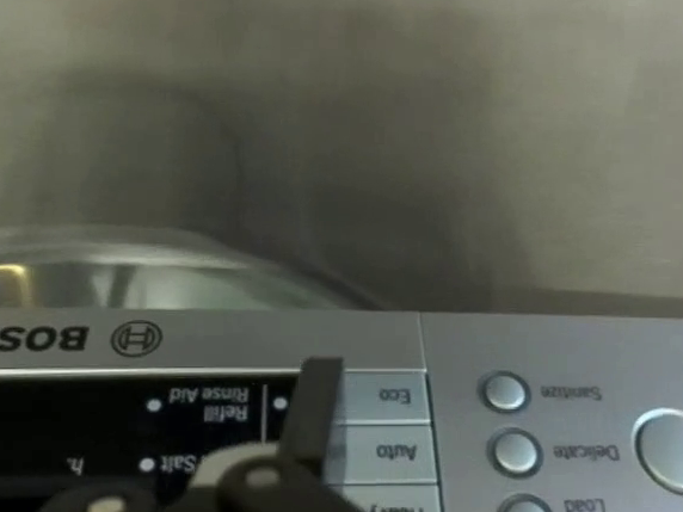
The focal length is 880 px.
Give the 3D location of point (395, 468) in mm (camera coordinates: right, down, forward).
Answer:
(12, 48, 195)

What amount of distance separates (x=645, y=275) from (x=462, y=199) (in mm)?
64

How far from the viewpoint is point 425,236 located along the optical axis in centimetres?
27.4

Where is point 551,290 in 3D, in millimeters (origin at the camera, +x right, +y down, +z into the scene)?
(63, 10, 257)

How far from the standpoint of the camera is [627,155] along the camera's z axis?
312 mm

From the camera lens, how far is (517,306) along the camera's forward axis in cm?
25.1

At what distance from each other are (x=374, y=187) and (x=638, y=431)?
0.404 feet

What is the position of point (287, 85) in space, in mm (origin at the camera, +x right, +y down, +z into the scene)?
(-20, -65, 339)

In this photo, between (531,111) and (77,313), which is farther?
(531,111)

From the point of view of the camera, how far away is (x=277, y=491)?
11.2 cm

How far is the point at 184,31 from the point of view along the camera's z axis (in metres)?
0.368

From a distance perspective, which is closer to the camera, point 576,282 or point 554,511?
point 554,511

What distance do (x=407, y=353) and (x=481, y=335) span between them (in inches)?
0.85

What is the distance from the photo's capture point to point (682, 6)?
0.413m

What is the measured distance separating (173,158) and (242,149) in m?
0.023

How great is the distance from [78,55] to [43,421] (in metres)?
0.190

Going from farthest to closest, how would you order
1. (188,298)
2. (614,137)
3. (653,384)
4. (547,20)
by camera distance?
(547,20)
(614,137)
(188,298)
(653,384)

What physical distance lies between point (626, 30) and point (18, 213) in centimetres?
26.9

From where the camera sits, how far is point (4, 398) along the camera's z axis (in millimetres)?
203

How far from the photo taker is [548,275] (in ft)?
0.861

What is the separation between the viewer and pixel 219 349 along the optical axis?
216 mm

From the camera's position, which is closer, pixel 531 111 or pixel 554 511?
pixel 554 511

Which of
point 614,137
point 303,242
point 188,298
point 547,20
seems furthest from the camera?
point 547,20
